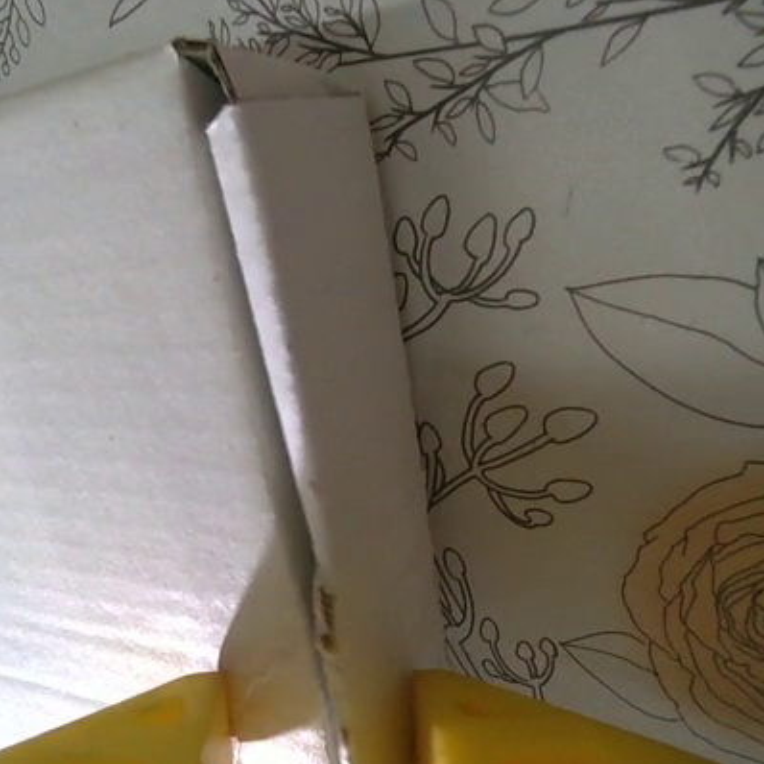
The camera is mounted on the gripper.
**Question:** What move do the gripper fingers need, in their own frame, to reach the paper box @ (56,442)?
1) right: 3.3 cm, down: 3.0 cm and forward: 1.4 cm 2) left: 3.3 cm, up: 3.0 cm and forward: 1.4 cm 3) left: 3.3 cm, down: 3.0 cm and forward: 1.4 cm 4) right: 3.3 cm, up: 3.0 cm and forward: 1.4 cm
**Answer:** 2)

